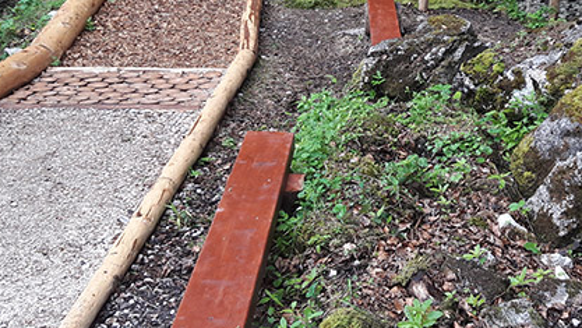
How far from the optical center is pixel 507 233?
167 inches

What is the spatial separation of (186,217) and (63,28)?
461 centimetres

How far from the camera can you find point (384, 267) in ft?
13.5

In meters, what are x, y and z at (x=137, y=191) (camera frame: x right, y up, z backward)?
(-1.15, -0.20, -5.63)

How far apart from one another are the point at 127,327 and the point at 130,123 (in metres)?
2.78

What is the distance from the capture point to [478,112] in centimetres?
586

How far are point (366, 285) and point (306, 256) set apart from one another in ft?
2.12

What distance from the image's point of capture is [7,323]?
14.4 feet

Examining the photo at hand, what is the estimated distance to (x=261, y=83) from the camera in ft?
25.4

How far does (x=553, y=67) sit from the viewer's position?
220 inches

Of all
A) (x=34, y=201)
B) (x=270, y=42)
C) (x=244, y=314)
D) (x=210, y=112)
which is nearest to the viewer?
(x=244, y=314)

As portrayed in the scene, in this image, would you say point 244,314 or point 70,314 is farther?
point 70,314

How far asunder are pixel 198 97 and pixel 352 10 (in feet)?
11.8

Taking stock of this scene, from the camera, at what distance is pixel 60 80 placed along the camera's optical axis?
801 centimetres

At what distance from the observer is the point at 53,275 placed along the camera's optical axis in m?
4.76

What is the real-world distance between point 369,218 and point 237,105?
2.93m

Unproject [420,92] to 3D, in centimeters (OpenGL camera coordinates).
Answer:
(116, 64, -629)

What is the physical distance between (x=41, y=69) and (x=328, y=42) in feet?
10.9

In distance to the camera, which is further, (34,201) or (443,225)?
(34,201)

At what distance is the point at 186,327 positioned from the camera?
357 cm

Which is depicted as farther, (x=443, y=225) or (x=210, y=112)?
(x=210, y=112)

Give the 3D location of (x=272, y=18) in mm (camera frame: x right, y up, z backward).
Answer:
(-243, 2037, -10029)

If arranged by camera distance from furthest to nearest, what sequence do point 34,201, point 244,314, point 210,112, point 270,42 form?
point 270,42 > point 210,112 > point 34,201 > point 244,314
